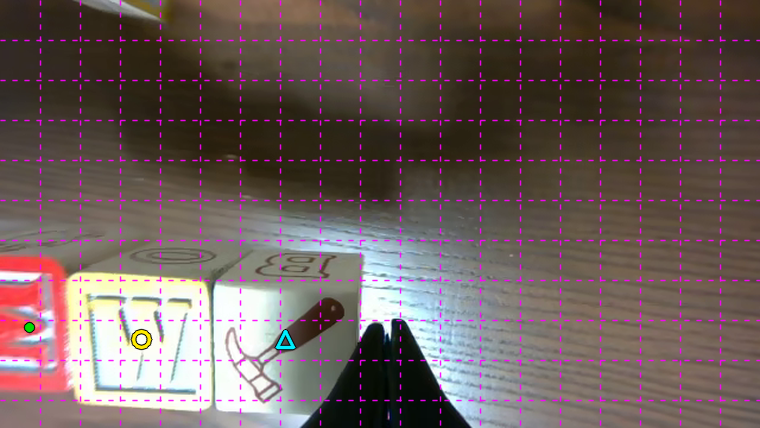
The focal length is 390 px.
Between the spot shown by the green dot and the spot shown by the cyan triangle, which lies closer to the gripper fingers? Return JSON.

{"value": "spot shown by the cyan triangle"}

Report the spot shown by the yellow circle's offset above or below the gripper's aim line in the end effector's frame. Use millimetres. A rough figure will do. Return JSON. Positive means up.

{"up_mm": 12}

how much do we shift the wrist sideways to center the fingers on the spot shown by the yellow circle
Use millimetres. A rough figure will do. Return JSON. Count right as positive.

{"right_mm": -51}

